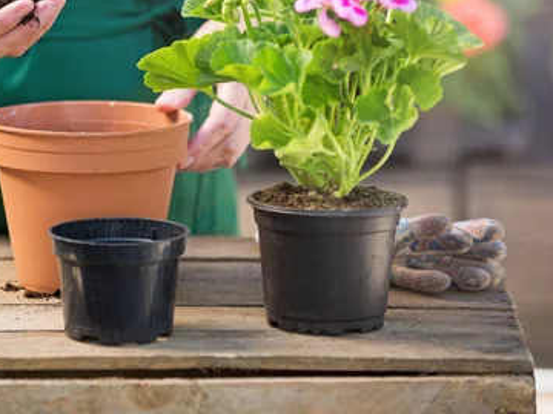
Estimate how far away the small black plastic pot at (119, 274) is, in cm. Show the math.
Endpoints: (50, 235), (188, 235)
True span ≈ 10.3 cm
Span in pixels = 188 − 50 = 138 px
Focal length ≈ 2320 px
Depth = focal length × true span ÷ span in pixels = 2320 × 10.3 ÷ 138 = 173.2 cm
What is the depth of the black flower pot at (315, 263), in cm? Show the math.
Endpoints: (249, 204), (400, 205)
True span ≈ 11.5 cm
Span in pixels = √((400 − 249)² + (205 − 204)²) = 151 px
Depth = focal length × true span ÷ span in pixels = 2320 × 11.5 ÷ 151 = 176.7 cm
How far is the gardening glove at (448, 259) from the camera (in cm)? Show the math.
Endpoints: (393, 254), (505, 254)
True span ≈ 9.2 cm
Span in pixels = 505 − 393 = 112 px
Depth = focal length × true span ÷ span in pixels = 2320 × 9.2 ÷ 112 = 190.6 cm
